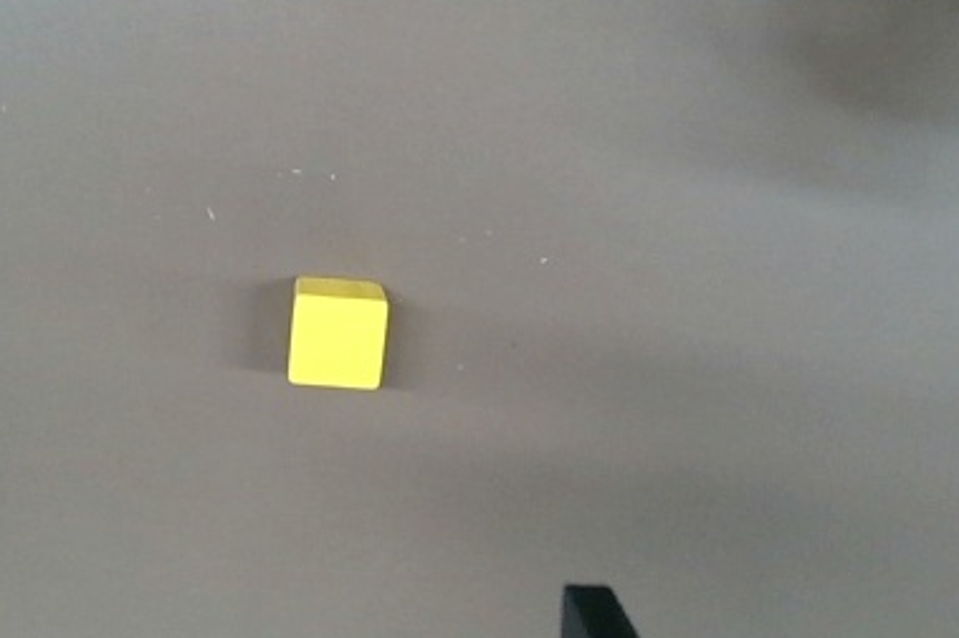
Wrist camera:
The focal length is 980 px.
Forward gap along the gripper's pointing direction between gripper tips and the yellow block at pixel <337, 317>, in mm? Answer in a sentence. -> The along-axis distance from the fingertips to the yellow block at pixel <337, 317> works out to 357 mm.
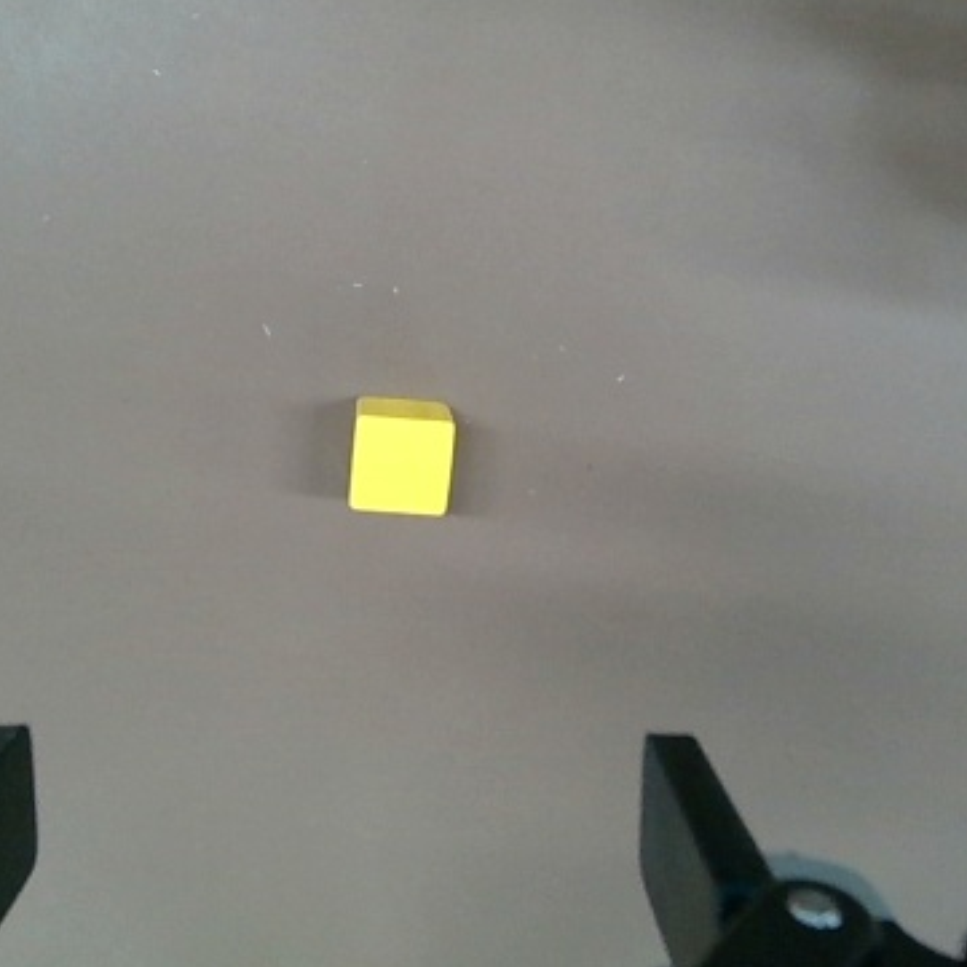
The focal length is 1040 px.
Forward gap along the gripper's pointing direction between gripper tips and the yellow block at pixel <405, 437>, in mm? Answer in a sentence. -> The along-axis distance from the fingertips to the yellow block at pixel <405, 437> works out to 355 mm.
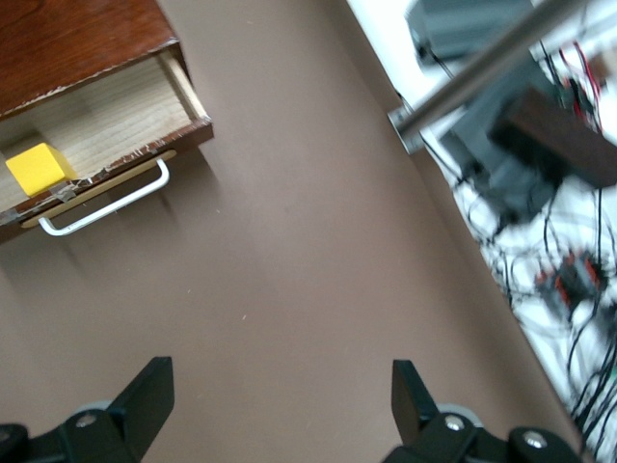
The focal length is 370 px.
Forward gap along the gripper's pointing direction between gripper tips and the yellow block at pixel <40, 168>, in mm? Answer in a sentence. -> The along-axis distance from the fingertips to the yellow block at pixel <40, 168> works out to 295 mm.
